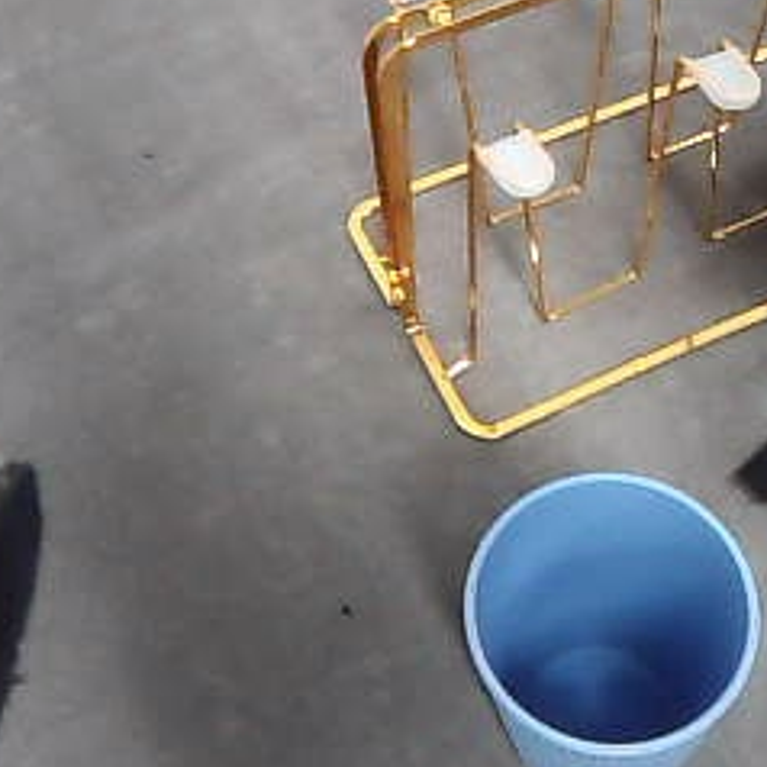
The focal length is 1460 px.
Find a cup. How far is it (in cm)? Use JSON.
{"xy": [617, 633], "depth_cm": 50.1}
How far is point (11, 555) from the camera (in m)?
0.121
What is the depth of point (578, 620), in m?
0.495
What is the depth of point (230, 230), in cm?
64.2
